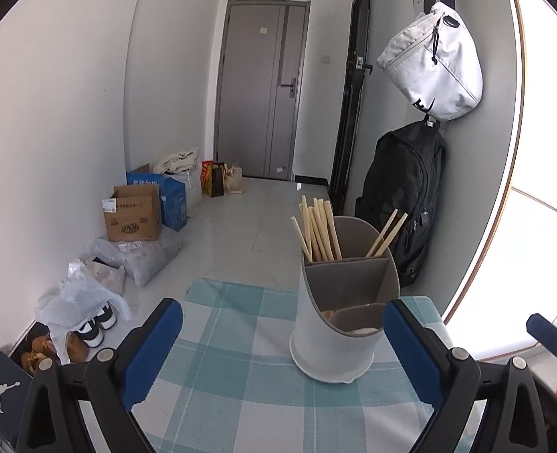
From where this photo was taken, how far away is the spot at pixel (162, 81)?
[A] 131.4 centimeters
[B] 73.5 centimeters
A
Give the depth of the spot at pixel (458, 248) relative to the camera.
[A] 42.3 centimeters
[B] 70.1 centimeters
A
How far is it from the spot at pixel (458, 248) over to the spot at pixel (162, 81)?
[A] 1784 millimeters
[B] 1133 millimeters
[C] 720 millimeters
A
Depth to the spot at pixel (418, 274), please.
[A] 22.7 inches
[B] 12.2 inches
A
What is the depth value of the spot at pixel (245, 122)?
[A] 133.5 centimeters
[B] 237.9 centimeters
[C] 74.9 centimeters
B
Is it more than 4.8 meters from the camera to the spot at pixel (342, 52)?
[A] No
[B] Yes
A
